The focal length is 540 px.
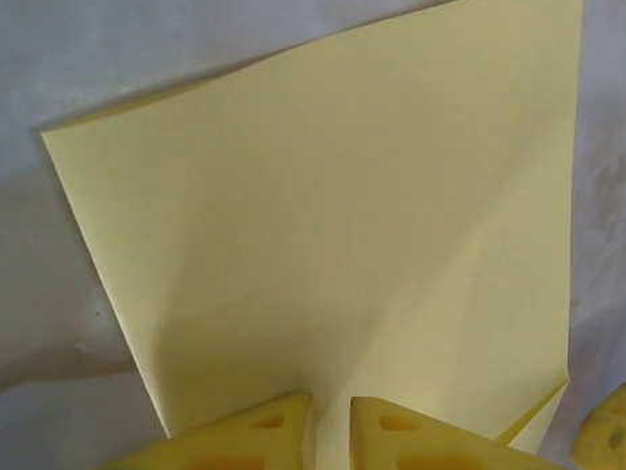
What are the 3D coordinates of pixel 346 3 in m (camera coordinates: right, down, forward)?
(0.005, -0.034, 0.077)

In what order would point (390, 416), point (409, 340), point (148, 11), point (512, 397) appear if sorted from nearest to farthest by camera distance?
point (148, 11) < point (390, 416) < point (409, 340) < point (512, 397)

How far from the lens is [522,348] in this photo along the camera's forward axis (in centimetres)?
14.2

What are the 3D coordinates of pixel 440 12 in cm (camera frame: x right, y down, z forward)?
(2.1, -3.7, 8.8)

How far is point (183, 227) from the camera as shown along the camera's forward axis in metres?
0.069

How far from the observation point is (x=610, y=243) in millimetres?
165

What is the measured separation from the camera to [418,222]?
0.097 m

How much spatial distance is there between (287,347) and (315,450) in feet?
0.077

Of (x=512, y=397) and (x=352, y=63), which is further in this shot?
(x=512, y=397)

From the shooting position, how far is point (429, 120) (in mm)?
92

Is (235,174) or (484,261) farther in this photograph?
(484,261)

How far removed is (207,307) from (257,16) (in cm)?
3.9

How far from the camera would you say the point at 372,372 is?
0.100m

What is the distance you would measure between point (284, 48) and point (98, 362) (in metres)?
0.048

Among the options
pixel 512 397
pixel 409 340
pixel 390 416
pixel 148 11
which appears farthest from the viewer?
pixel 512 397

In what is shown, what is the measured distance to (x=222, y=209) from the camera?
0.234 ft

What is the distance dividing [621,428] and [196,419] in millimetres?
148

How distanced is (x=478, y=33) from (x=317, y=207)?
0.045 metres

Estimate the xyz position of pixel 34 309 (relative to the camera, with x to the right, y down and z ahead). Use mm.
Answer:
(-32, 8, 61)

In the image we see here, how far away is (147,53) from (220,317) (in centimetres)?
3.6

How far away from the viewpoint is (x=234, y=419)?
0.081 metres

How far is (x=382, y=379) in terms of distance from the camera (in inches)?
4.04
